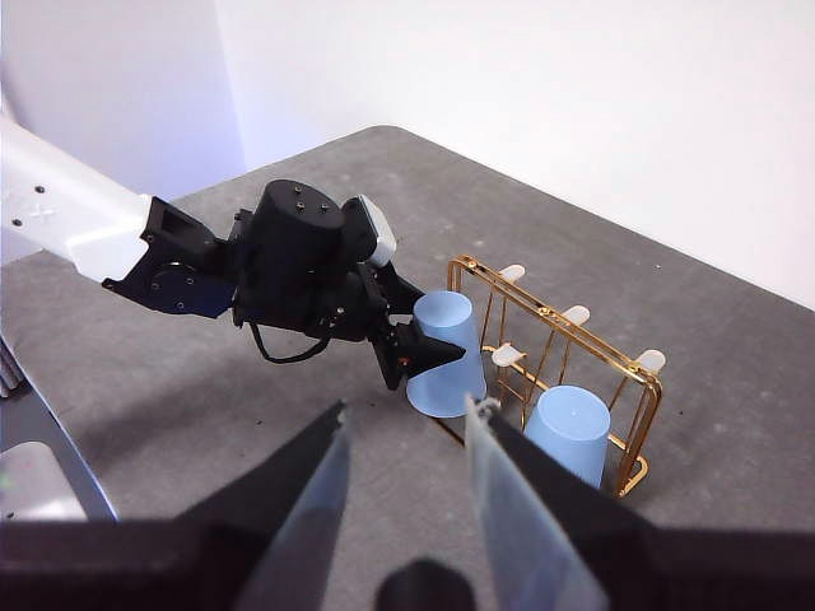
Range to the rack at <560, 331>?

approximately 47.8 cm

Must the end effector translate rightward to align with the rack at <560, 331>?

yep

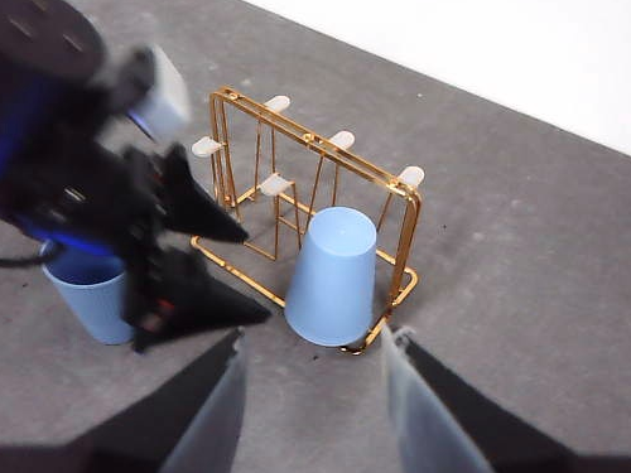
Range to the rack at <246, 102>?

approximately 52.0 cm

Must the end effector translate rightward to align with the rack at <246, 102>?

nope

